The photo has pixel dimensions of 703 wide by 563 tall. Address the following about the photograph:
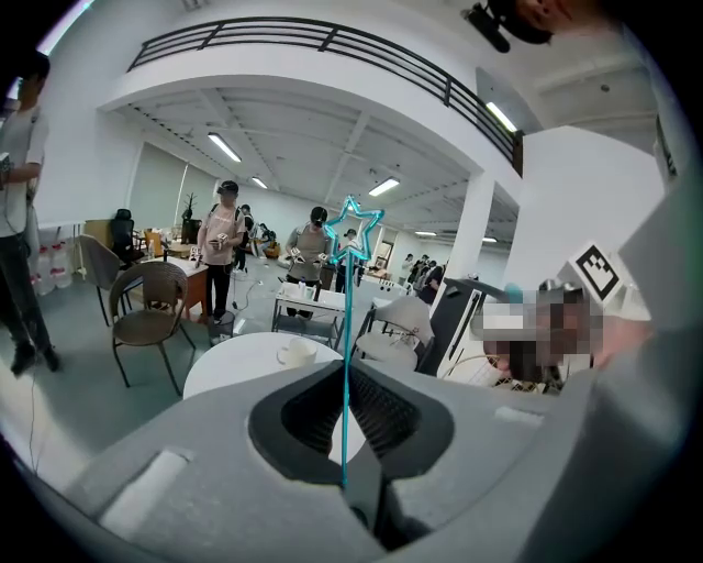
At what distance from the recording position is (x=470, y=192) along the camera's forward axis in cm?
165.2

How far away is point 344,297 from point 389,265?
12.686 ft

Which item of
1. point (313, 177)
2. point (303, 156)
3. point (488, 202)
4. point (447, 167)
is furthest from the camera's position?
point (313, 177)

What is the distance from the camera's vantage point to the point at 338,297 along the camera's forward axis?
1751 mm

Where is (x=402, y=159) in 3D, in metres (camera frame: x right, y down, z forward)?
(0.889, -1.935, 2.296)

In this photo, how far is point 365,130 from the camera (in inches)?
71.05

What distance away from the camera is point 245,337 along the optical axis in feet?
1.737

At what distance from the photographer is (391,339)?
1.274m

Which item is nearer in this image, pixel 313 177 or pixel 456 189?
pixel 456 189

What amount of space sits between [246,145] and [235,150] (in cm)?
51.1

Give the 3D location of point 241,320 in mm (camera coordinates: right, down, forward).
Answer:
(-1471, 580, 2016)

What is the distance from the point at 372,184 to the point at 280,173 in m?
2.645

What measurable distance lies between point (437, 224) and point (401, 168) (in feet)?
9.233

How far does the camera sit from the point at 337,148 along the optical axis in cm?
226.6

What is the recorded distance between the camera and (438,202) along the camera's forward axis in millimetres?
3437

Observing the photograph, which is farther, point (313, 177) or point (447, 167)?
point (313, 177)

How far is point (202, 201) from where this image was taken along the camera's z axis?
12.327ft

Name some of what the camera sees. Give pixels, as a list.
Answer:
- star stick (347, 320)
